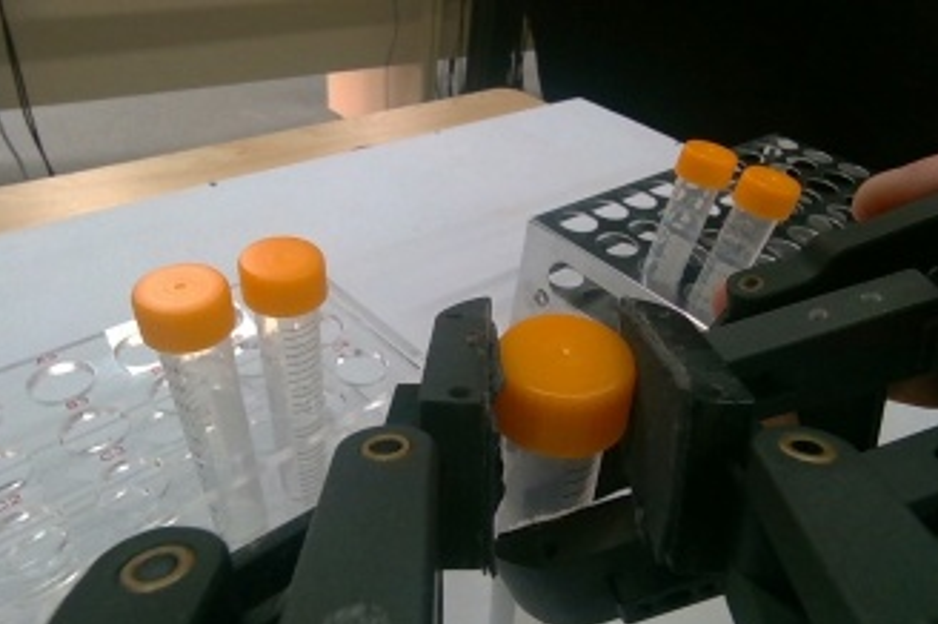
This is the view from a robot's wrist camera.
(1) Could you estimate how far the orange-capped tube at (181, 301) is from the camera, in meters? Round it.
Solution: 0.14 m
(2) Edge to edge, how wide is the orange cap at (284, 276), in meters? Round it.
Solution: 0.02 m
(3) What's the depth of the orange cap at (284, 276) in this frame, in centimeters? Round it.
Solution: 15 cm
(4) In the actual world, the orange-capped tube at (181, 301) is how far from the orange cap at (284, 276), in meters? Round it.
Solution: 0.02 m
